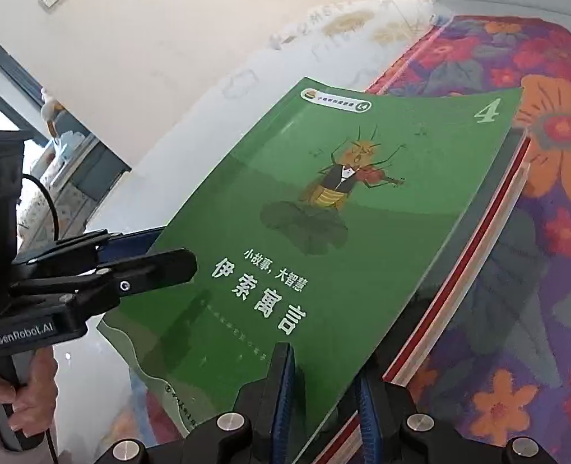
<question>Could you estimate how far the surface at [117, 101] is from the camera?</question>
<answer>About 118.8 centimeters</answer>
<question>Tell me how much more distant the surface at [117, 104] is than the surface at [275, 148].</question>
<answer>About 98.2 centimeters</answer>
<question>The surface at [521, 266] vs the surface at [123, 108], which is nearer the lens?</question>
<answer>The surface at [521, 266]</answer>
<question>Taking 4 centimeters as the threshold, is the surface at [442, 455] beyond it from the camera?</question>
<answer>Yes</answer>
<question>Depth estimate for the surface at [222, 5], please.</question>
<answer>About 122.7 centimeters</answer>
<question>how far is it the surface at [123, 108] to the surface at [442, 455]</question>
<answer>About 145.4 centimeters</answer>
